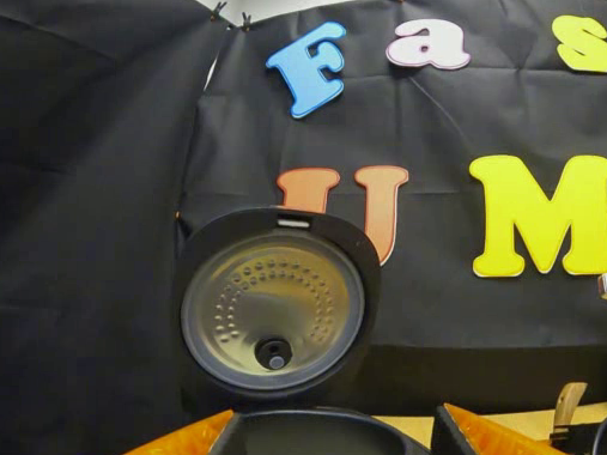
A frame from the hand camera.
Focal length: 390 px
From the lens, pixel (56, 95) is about 735mm away.
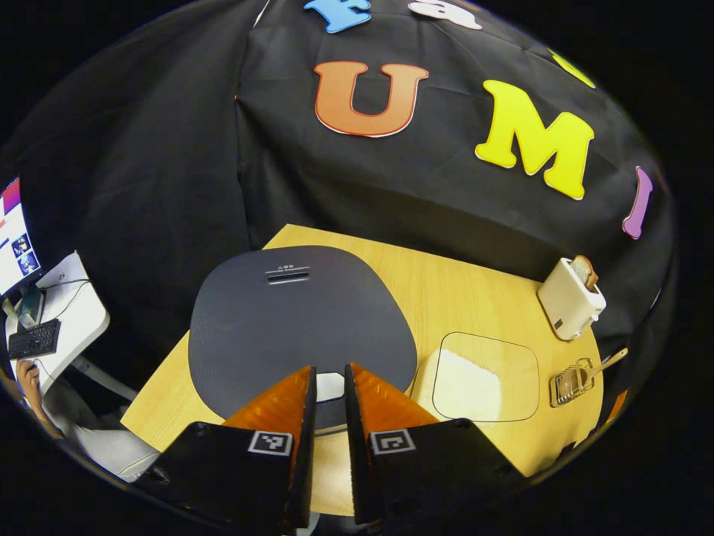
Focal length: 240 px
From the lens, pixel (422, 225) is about 655mm away.
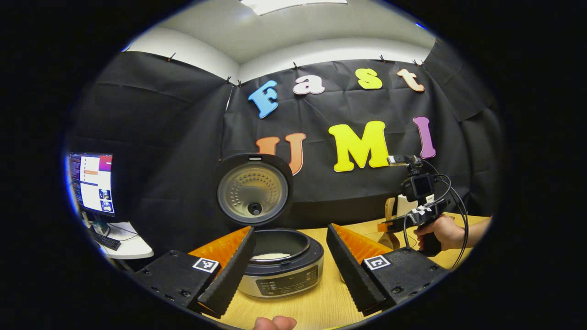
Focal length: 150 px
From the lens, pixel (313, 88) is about 873mm away.
